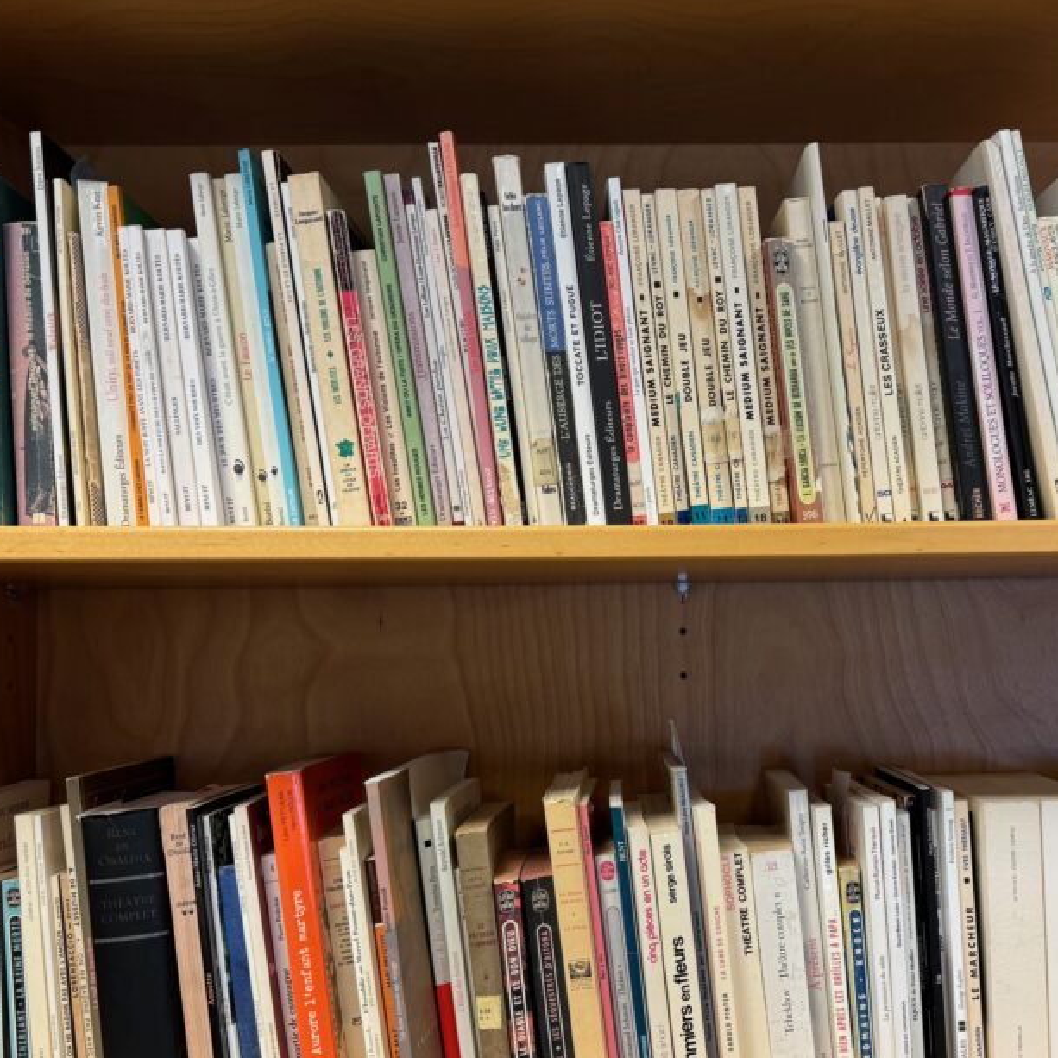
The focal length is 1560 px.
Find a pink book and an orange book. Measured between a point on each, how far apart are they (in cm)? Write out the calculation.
Pink book: at (466, 321), depth ≈ 79.2 cm
Orange book: at (308, 936), depth ≈ 81.3 cm
Difference across the image ≈ 32.7 cm
Depth difference = 81.3 − 79.2 = 2.1 cm
Total distance = √(difference across the image² + depth difference²) = √(32.7² + 2.1²) = 32.8 cm
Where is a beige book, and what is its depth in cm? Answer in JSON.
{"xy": [582, 965], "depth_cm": 79.6}
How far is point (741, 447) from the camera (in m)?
0.797
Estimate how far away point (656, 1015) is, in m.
0.797
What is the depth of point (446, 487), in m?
0.803
